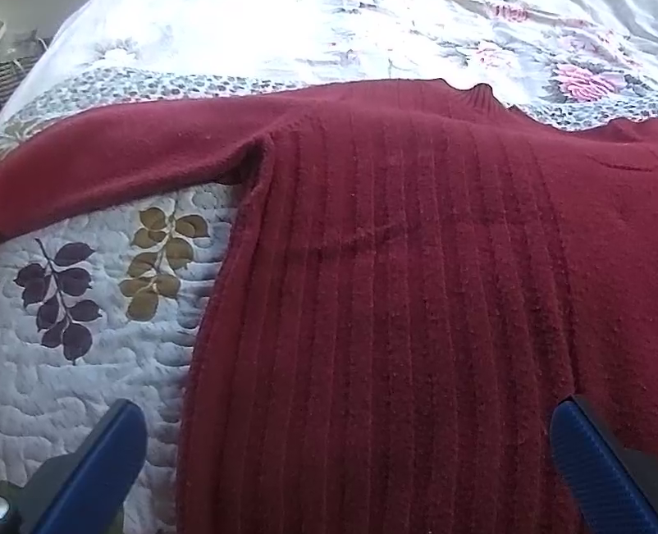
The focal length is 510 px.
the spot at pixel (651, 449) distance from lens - 0.238 m.
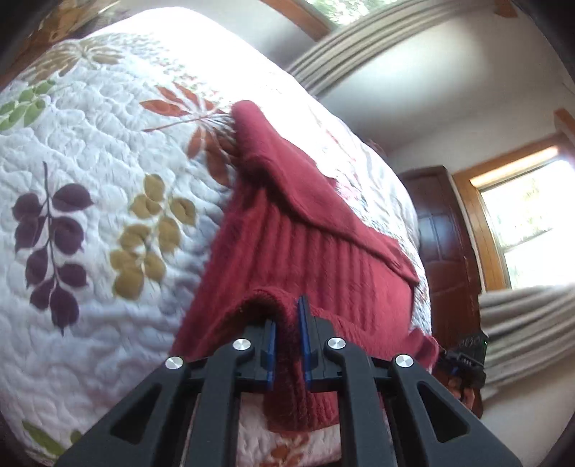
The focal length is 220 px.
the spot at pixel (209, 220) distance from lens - 0.181 m.
